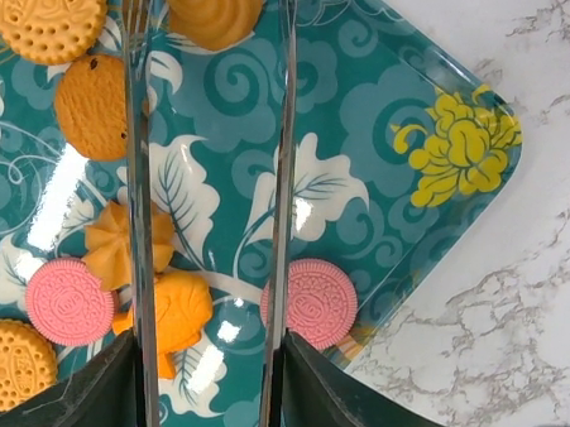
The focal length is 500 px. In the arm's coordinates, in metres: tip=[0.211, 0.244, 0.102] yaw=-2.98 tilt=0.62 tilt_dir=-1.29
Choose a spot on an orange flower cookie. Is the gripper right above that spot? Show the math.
Orange flower cookie: pixel (215, 4)
Where the gripper would land: (225, 273)
Error right in the picture ~ -0.003 m
Error up in the picture ~ 0.112 m
Picture right, in the arm's axes = (cos(yaw), sin(yaw)) = (cos(-2.98), sin(-2.98)) = (-0.987, -0.161)
Picture up, in the arm's axes = (-sin(yaw), cos(yaw)) = (0.161, -0.987)
Move = error right * picture right + error up * picture up = -0.003 * (-0.987, -0.161) + 0.112 * (0.161, -0.987) = (0.021, -0.110) m
Goal = tip + move = (0.211, 0.244) + (0.021, -0.110) = (0.232, 0.134) m
Length of the move = sqrt(0.021**2 + (-0.110)**2) = 0.112 m
Lined up (within 0.02 m)? 0.112 >= 0.02, so no
